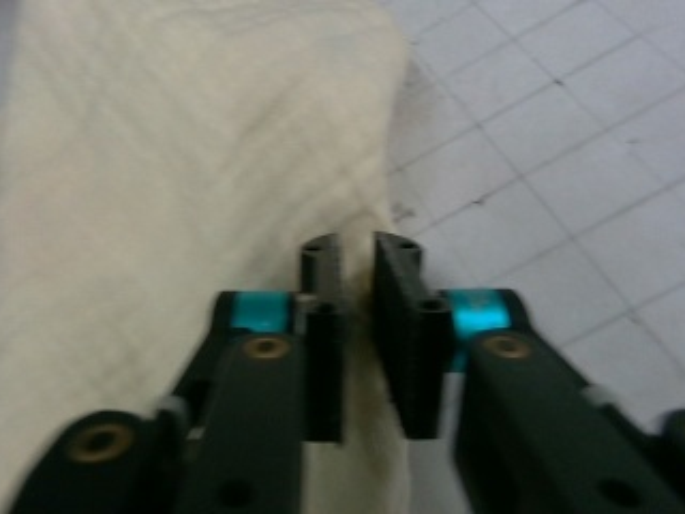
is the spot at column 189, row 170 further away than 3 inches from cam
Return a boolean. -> true
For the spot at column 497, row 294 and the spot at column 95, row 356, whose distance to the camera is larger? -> spot at column 95, row 356
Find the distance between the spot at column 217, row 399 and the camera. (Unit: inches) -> 2.3
